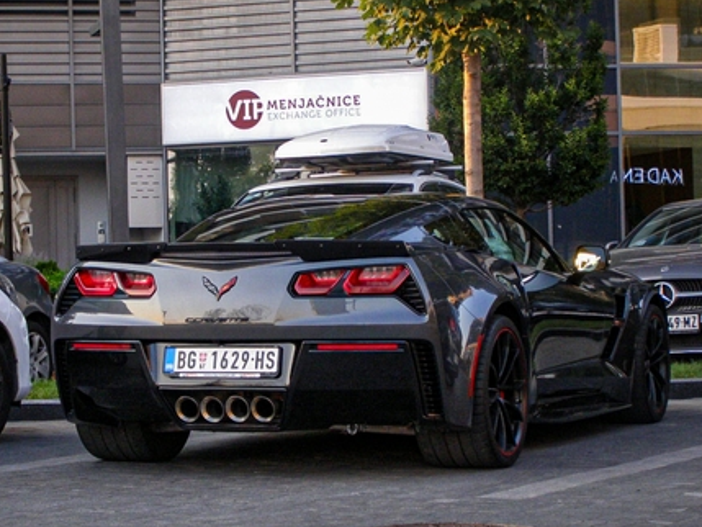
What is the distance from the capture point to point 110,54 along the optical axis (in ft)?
52.2

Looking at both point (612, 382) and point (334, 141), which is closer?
point (612, 382)

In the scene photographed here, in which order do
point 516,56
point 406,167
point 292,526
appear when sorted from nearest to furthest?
point 292,526, point 406,167, point 516,56

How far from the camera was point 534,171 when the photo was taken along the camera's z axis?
21.4 metres

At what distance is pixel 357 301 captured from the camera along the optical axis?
7.13m

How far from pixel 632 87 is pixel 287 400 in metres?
21.0

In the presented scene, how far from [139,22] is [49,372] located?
542 inches

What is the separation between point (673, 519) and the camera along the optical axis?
6.09m

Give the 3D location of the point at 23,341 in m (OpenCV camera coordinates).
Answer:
(-1.93, 0.46, 9.79)

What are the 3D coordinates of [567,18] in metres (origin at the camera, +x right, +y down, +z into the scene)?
(2.65, -3.00, 20.45)

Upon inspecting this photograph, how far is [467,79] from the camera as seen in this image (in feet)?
49.6

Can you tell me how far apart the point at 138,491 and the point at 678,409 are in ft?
16.4

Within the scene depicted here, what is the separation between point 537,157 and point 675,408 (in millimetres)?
10433

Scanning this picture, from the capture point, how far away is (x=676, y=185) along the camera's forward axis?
27554mm

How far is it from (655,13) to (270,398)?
21.4m

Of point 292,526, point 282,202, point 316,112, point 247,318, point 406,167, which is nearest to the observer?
point 292,526

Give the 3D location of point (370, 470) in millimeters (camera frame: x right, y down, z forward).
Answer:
(91, 965, 7758)

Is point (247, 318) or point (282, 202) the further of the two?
point (282, 202)

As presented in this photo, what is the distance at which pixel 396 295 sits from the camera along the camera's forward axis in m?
7.15

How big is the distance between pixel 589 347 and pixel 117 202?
790cm

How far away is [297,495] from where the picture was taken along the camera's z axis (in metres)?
6.93

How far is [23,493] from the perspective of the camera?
280 inches
